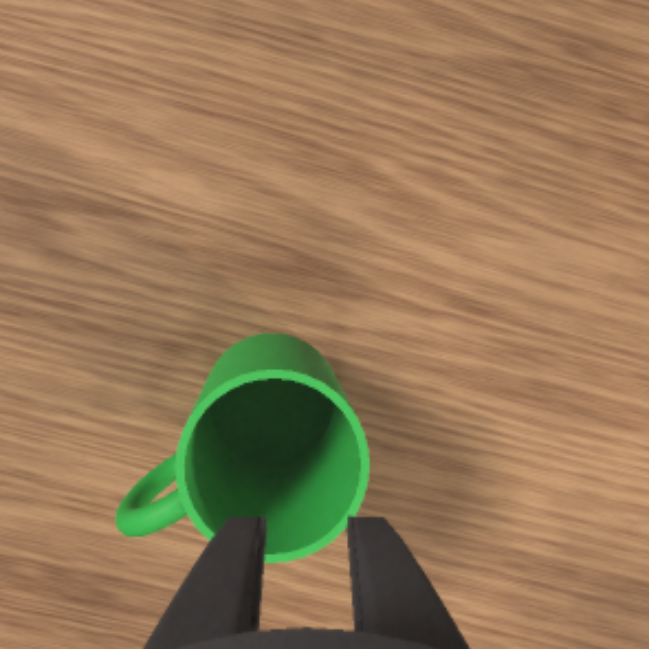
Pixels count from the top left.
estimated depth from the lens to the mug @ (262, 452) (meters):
0.342
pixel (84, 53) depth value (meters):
0.319
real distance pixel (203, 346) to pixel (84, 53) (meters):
0.150
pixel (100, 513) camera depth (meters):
0.343
